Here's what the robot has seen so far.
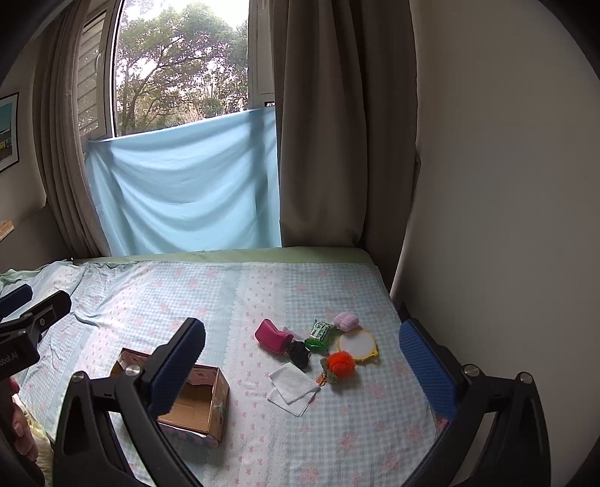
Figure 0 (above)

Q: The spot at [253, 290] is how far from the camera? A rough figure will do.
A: 810 mm
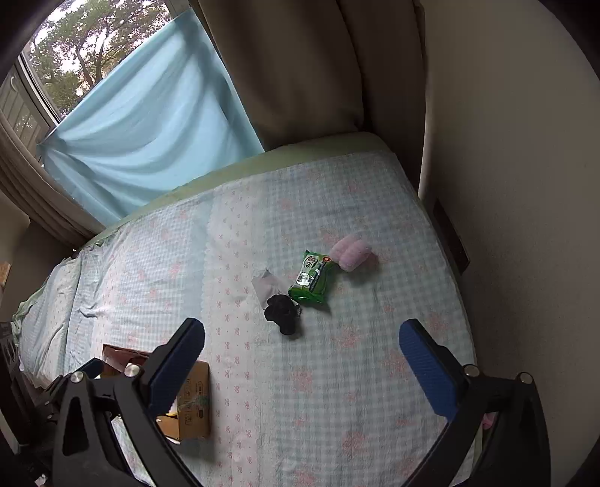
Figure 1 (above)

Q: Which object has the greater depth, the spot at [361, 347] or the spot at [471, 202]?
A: The spot at [471, 202]
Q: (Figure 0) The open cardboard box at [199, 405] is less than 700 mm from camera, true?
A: Yes
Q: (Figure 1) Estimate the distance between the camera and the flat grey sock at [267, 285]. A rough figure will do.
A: 473 mm
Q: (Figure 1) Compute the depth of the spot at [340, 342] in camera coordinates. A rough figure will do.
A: 377 mm
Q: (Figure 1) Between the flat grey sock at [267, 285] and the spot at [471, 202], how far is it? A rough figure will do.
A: 543 mm
